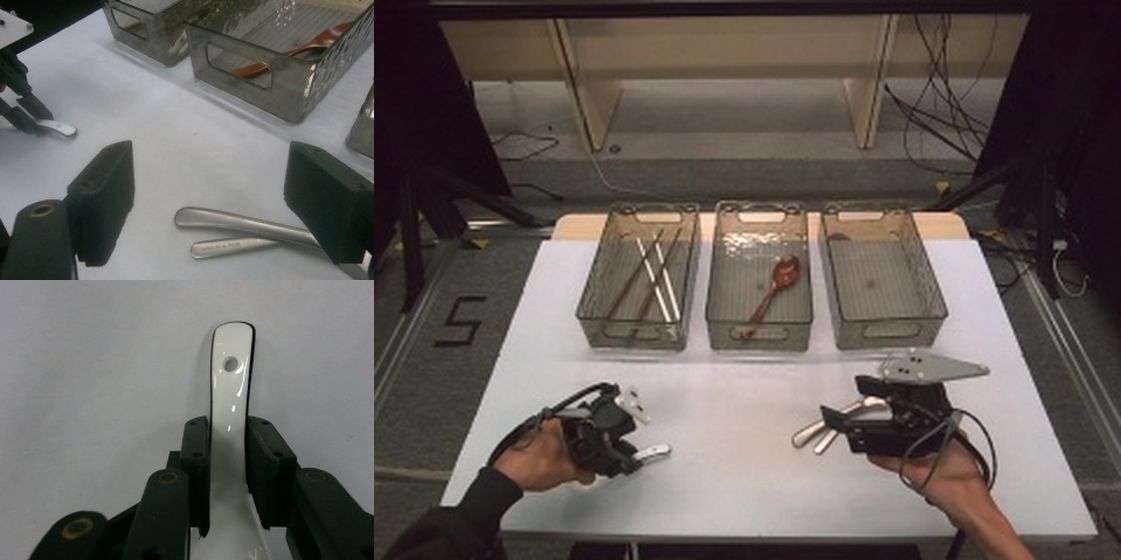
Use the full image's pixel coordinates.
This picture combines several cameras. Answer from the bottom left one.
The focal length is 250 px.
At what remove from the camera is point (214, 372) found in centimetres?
9.7

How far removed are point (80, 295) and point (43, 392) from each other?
0.04 metres

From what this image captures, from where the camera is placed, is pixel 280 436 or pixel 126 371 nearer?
pixel 280 436

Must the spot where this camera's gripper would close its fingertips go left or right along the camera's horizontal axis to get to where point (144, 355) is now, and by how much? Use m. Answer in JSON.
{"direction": "left", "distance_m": 0.036}

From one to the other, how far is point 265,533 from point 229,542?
0.02 meters

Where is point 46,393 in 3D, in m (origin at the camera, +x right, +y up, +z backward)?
(-0.060, 0.011, -0.112)

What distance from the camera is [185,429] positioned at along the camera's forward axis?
0.292 feet

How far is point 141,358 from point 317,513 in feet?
0.29

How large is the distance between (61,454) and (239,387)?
8.0 cm

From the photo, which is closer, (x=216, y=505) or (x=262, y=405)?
(x=216, y=505)

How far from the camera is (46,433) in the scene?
112 millimetres

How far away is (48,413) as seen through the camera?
0.368ft

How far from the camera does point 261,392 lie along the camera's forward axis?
111 millimetres

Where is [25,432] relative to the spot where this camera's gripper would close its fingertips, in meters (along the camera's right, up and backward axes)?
(-0.087, 0.002, 0.000)

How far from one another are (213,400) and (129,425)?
0.130 ft

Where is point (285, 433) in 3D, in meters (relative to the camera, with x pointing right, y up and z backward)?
(0.044, -0.006, -0.111)

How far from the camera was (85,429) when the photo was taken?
0.368 ft

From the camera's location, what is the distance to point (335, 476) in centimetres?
11.1

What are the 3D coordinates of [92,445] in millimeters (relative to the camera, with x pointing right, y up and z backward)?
(-40, -11, -112)

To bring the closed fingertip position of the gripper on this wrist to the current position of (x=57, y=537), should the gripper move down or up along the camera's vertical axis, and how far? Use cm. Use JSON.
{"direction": "down", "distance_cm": 1.7}

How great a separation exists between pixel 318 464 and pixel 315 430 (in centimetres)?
1.6

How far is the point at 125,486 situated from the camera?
0.367 feet

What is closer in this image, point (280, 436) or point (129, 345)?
point (280, 436)

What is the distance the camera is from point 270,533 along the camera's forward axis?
0.320 feet

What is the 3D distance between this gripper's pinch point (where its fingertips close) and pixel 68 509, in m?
0.07
